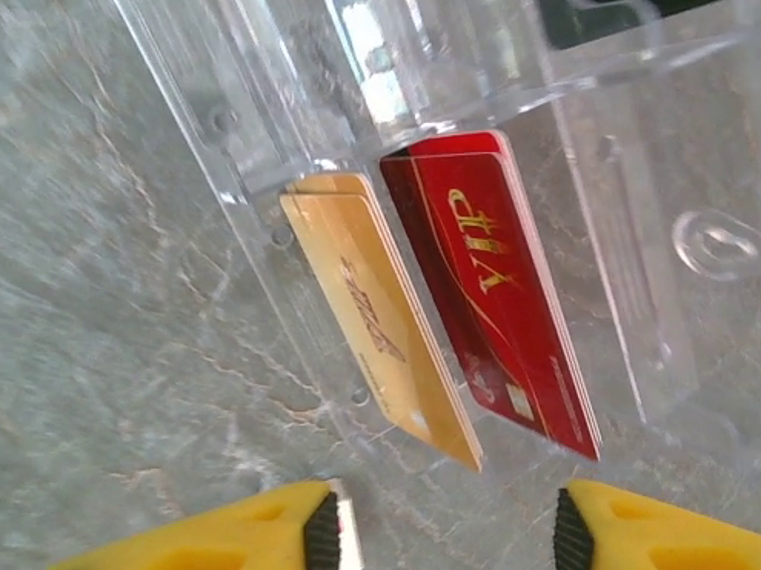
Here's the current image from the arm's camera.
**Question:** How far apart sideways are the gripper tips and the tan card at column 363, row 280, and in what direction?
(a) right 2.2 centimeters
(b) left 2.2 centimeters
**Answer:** b

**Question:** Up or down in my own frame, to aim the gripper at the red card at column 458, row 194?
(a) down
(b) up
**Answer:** b

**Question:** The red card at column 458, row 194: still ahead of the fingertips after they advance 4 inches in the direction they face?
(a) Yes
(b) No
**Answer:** b

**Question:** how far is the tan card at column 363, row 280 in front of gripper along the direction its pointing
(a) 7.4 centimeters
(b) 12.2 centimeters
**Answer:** a

